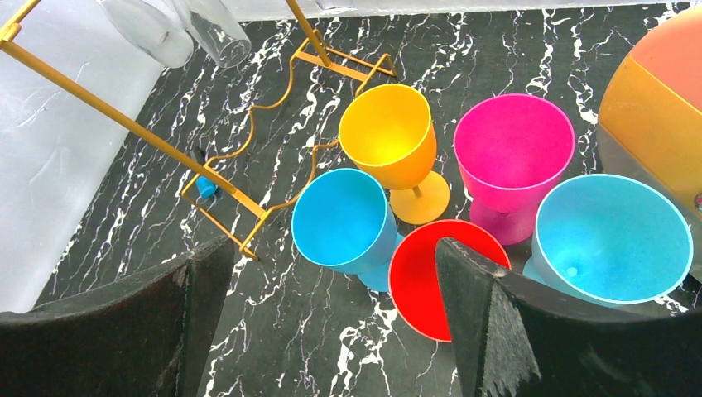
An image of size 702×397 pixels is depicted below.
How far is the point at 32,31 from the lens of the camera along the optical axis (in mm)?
578

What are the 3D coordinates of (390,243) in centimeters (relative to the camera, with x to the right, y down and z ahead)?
(3.3, 3.5, 30.7)

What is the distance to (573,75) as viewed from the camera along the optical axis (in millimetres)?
446

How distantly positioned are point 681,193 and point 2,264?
2.960 feet

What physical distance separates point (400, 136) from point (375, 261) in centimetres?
14.0

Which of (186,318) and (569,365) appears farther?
(186,318)

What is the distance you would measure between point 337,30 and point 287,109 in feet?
0.562

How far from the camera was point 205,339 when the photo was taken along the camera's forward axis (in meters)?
0.120

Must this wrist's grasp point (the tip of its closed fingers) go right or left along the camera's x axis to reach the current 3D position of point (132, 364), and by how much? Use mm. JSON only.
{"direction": "left", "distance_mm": 41}

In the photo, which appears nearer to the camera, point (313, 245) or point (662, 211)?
point (662, 211)

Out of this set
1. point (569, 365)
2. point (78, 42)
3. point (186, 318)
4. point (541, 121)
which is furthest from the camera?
point (78, 42)

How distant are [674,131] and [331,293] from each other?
0.356 metres

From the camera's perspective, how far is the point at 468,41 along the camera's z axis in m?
0.520

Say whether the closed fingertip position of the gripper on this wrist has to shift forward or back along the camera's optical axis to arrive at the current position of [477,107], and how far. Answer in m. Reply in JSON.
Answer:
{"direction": "forward", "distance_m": 0.137}

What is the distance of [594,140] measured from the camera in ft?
1.337

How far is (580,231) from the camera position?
29.8 centimetres

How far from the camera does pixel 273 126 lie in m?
0.585

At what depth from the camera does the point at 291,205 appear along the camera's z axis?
1.685ft

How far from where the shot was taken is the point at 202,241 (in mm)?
544

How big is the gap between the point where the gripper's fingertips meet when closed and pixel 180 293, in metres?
0.063

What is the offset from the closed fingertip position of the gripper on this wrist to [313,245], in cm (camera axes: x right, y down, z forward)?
(-2.6, 2.1, 17.0)

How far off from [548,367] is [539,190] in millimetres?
217

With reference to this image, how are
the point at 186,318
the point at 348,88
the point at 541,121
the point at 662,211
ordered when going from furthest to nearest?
the point at 348,88, the point at 541,121, the point at 662,211, the point at 186,318

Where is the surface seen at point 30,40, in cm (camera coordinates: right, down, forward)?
(-52.2, -26.2, 57.7)

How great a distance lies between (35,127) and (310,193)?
1.924 feet

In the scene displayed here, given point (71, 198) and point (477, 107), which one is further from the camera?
point (71, 198)

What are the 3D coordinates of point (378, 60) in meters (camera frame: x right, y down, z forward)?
(0.039, -0.205, 0.519)
